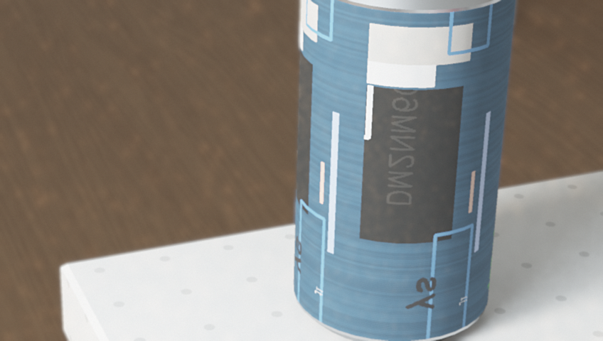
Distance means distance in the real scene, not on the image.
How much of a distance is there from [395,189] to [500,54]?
5.2cm

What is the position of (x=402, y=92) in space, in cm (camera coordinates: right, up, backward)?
(3.0, 2.3, -45.7)

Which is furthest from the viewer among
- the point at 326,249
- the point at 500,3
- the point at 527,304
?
the point at 527,304

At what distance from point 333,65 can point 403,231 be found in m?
0.057

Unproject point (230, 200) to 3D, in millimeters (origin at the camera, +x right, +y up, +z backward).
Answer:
(-103, -43, -2229)

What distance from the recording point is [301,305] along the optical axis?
0.513 meters

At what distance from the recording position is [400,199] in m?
0.473

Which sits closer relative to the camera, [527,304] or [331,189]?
[331,189]

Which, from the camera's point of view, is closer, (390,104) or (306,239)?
(390,104)

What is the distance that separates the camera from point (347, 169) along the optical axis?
47.4 centimetres

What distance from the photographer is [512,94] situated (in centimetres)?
259.5

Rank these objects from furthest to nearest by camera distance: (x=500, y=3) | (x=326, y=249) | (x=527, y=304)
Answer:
(x=527, y=304)
(x=326, y=249)
(x=500, y=3)

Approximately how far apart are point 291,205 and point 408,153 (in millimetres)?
1755

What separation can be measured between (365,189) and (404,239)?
2.1 centimetres

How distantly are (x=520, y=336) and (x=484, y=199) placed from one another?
2.06 inches

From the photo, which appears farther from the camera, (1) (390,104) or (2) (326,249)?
(2) (326,249)

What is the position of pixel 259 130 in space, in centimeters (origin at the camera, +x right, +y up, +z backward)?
(-6.7, 6.3, -244.3)

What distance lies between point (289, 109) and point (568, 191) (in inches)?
75.53

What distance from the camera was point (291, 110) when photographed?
2.513m

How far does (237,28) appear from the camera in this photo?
9.278 ft

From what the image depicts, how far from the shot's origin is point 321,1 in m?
0.459

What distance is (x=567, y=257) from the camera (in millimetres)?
558

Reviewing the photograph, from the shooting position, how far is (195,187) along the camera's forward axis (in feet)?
7.420
